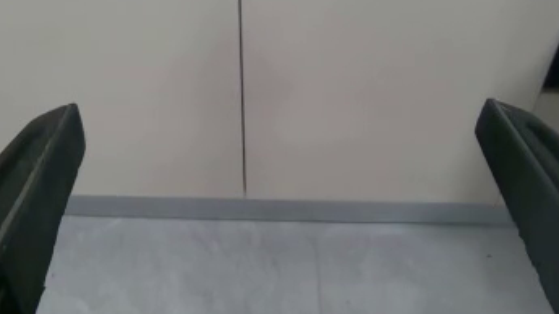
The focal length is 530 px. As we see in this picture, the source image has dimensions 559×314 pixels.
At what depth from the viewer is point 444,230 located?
85.8 cm

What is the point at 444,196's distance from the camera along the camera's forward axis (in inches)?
29.78

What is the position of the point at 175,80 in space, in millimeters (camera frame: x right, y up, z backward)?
(-123, 91, -621)

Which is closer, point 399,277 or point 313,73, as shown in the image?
point 313,73

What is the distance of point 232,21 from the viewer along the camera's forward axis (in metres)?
0.573

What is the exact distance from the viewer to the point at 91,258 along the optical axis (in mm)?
810

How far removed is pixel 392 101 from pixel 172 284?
41.3cm

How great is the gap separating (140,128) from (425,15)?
0.364 meters

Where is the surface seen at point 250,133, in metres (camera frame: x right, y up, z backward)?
(-0.039, 0.031, -0.682)

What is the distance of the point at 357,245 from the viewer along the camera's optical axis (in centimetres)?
83.9

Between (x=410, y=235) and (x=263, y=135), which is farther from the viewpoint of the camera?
(x=410, y=235)

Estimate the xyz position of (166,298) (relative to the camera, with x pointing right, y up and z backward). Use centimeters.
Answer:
(-16.6, -20.6, -77.1)

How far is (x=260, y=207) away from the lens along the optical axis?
2.778 ft

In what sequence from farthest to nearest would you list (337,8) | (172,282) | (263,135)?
(172,282)
(263,135)
(337,8)

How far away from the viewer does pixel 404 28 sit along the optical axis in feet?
1.905

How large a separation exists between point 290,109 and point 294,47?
8.7 centimetres

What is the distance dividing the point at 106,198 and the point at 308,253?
326 mm

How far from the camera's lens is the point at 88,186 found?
741 millimetres

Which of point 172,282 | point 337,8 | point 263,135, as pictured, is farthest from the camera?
point 172,282

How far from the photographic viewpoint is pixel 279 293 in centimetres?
78.0

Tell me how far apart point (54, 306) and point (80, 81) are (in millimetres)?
346

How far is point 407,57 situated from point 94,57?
354mm

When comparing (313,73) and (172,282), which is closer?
(313,73)
